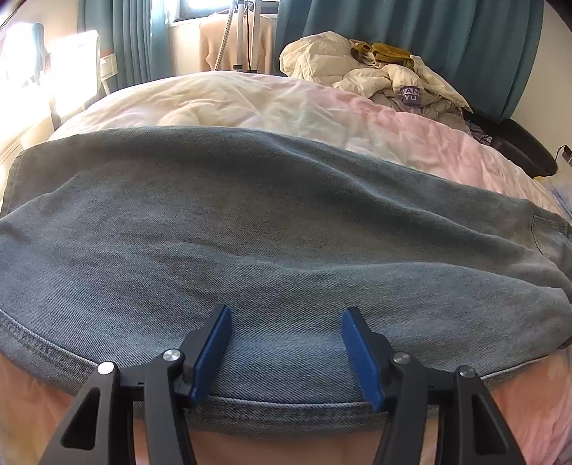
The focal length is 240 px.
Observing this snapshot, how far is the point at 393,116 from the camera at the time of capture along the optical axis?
0.38m

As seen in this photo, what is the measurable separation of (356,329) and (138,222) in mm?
152

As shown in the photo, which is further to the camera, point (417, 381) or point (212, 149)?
point (212, 149)

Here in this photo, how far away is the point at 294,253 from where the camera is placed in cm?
15.7

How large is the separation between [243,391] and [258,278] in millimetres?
66

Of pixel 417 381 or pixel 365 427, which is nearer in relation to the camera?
pixel 417 381

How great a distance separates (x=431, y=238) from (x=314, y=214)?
106mm

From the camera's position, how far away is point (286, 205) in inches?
6.98

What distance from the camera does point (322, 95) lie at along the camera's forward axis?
352 millimetres

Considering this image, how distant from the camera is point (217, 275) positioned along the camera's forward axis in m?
0.13

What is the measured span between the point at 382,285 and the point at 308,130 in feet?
0.73

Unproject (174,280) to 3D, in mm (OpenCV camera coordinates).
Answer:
(-65, 27, 126)

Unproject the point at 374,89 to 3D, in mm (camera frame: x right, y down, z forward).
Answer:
(334, -551, 744)

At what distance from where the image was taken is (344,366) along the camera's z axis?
0.10 metres

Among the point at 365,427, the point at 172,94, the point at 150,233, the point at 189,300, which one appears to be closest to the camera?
the point at 365,427

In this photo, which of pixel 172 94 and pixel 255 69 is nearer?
pixel 172 94

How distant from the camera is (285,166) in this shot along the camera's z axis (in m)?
0.18

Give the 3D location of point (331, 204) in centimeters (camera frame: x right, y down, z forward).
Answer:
(3.5, -2.2, 18.1)

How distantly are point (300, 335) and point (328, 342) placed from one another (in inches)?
0.59

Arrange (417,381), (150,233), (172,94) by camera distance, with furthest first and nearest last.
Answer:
1. (172,94)
2. (150,233)
3. (417,381)

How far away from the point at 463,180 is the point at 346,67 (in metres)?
0.77

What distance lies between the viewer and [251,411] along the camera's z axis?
0.264ft

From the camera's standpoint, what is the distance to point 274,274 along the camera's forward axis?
0.14 m
